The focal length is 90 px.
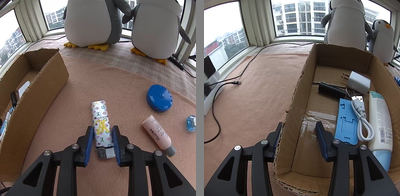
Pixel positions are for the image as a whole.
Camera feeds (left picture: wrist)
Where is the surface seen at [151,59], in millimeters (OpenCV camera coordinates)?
(141, -108, 204)

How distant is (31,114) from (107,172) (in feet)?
0.434

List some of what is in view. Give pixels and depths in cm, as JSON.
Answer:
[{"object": "monogram-printed silver lighter", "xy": [101, 126], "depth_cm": 11.5}, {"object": "open cardboard box", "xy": [31, 108], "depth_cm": 10.4}]

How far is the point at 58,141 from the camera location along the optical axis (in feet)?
0.393

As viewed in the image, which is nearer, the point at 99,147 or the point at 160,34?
the point at 99,147

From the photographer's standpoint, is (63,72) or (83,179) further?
(63,72)

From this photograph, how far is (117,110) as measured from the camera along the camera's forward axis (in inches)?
5.42

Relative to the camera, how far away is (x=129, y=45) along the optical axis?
0.792ft

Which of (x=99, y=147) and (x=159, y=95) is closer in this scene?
(x=99, y=147)

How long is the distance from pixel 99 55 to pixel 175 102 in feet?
0.668

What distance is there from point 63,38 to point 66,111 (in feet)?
1.151

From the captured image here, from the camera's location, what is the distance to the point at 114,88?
158 millimetres

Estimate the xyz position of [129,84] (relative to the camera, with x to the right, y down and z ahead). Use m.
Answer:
(0.058, -0.026, 0.161)

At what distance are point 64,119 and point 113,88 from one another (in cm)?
9.6

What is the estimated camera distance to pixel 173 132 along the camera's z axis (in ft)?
0.353

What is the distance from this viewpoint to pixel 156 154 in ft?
0.189

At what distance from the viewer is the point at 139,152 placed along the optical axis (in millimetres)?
63

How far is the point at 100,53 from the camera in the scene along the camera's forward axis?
22.1 cm
